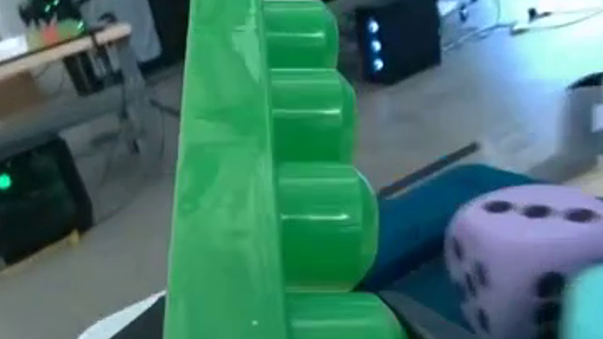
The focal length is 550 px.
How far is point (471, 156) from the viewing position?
2.631 meters

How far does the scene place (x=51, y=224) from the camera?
8.613ft

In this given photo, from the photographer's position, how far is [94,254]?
2449mm

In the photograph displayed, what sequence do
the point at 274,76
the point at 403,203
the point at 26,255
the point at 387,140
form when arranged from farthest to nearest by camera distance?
1. the point at 387,140
2. the point at 26,255
3. the point at 403,203
4. the point at 274,76

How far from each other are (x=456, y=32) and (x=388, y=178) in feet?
7.866

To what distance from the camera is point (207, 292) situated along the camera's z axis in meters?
0.079

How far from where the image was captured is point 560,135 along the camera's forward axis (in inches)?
19.52

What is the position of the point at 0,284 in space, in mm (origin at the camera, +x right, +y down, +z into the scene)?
(-1399, 530, 2343)

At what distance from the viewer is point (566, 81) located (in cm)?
323.4

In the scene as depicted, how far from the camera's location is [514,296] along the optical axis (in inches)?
12.01

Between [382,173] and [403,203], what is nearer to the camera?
[403,203]

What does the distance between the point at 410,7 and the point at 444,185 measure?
3.520 m

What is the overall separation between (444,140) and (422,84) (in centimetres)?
93.6

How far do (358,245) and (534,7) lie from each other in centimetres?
493.4

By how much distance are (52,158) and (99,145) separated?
45.17 inches

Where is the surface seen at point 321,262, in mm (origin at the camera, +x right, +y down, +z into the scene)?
(3, 17, 99)

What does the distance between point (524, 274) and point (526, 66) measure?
3.561 m

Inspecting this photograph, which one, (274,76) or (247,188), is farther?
(274,76)

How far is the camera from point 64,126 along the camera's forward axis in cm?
270.5

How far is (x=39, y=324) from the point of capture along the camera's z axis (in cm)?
199.2

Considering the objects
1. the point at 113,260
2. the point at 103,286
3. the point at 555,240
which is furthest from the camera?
the point at 113,260

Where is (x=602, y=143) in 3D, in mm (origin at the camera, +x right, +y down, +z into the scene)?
(264, -21, 520)

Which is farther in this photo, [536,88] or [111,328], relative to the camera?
[536,88]
